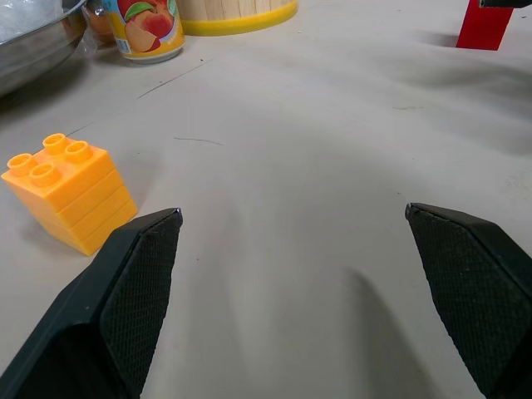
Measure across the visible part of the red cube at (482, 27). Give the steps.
Actual span: about 3.1 cm
Edges: (463, 21), (504, 34)
Span in pixels = sqrt((504 - 463)^2 + (34 - 21)^2) = 43 px
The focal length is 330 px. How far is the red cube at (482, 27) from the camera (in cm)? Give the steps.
Distance = focal length * actual span / span in pixels = 330 * 3.1 / 43 = 23.8 cm
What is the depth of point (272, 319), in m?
0.113
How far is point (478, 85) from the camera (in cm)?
22.1
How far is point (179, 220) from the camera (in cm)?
10.1
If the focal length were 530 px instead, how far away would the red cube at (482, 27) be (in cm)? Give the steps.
Distance = focal length * actual span / span in pixels = 530 * 3.1 / 43 = 38.2 cm
